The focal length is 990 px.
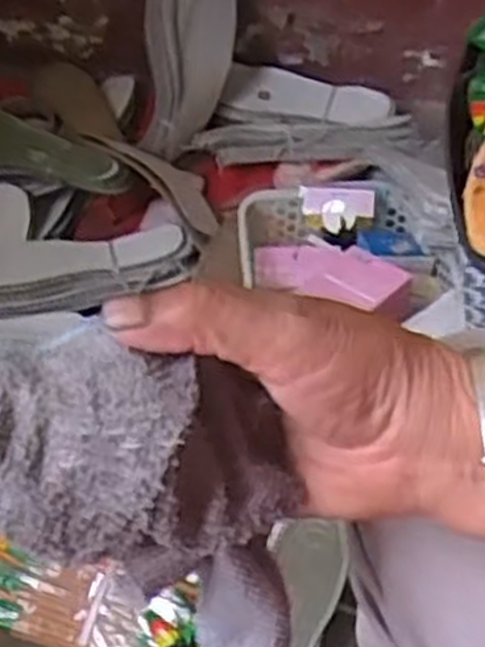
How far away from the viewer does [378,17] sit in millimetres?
1094

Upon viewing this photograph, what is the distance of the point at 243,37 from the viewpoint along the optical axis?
1150mm

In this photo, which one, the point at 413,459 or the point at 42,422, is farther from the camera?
the point at 413,459

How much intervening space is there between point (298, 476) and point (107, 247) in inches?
26.87

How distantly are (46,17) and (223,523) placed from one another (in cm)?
100.9

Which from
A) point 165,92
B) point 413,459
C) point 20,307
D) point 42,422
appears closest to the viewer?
point 42,422

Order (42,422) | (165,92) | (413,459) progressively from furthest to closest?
1. (165,92)
2. (413,459)
3. (42,422)

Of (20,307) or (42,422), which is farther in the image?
(20,307)

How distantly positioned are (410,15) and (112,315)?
896mm

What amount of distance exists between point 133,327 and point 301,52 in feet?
3.03

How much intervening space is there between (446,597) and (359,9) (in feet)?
2.80

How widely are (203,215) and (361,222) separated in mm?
157

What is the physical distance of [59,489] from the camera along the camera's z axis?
0.890 feet

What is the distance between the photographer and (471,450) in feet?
0.99

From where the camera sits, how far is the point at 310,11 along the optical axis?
110.5 centimetres

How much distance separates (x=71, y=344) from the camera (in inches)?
11.67

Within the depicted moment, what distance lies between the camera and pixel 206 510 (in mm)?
299

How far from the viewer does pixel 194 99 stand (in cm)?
108.5

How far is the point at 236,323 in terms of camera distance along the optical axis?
0.28 metres

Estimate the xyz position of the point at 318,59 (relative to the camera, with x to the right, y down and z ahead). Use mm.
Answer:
(89, -306, 1148)

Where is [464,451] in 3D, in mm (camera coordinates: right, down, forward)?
(68, 39, 302)

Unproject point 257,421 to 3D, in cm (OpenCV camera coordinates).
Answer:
(0.5, 3.2, 32.2)
